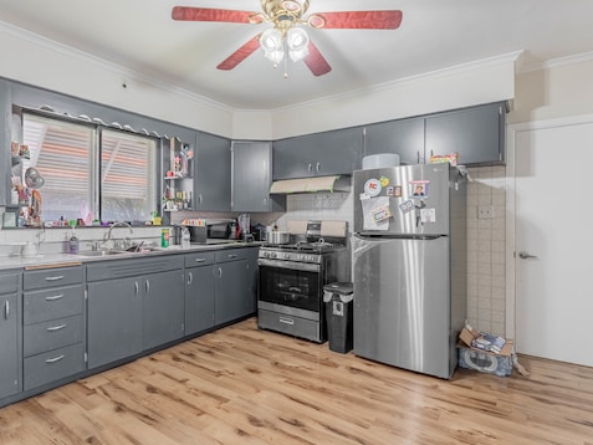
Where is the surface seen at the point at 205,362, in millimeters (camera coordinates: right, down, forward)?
(-812, 1233, 3049)

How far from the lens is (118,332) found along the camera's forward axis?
112 inches

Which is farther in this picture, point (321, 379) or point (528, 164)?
point (528, 164)

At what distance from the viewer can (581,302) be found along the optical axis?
3.22m

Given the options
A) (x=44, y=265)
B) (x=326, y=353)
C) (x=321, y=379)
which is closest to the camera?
(x=44, y=265)

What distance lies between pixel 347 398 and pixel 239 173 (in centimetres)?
298

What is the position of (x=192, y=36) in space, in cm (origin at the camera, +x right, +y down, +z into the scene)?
(-84, -148, 269)

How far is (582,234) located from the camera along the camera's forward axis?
3.20 meters

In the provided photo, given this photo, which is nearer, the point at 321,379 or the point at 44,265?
the point at 44,265

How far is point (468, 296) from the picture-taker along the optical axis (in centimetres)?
359

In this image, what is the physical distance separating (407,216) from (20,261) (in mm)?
2957

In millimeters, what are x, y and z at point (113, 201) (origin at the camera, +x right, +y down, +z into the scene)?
(-1926, -218, 3524)

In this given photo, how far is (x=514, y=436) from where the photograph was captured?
2154 millimetres

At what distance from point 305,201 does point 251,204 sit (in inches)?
27.8

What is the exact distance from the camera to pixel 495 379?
2.92 m

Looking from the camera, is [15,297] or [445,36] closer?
[15,297]

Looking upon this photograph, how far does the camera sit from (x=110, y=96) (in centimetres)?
318

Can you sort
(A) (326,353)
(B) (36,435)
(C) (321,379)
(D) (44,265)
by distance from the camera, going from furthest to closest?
(A) (326,353)
(C) (321,379)
(D) (44,265)
(B) (36,435)

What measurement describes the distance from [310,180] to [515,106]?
214cm

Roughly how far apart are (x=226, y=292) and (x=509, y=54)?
354 centimetres

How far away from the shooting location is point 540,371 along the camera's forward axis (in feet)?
10.1

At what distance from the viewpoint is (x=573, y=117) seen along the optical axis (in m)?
3.20

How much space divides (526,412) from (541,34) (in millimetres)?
2768
